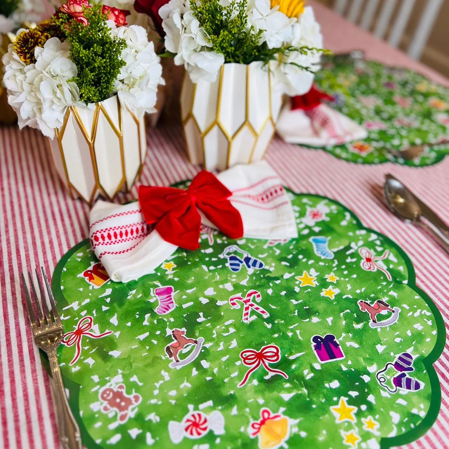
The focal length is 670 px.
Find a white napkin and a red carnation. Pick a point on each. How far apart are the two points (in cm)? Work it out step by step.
White napkin: at (152, 250), depth ~ 81.2 cm
Red carnation: at (116, 14), depth ~ 79.3 cm
Difference across the image ~ 28.0 cm
Depth difference = 81.2 - 79.3 = 1.9 cm
Distance = sqrt(difference across the image**2 + depth difference**2) = sqrt(28.0**2 + 1.9**2) = 28.1 cm
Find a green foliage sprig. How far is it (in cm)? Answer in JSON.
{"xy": [93, 54], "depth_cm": 75.3}
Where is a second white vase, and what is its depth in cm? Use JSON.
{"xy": [230, 116], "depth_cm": 90.8}
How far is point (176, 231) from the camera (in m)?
0.821
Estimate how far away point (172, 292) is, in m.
0.793
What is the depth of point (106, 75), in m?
0.772
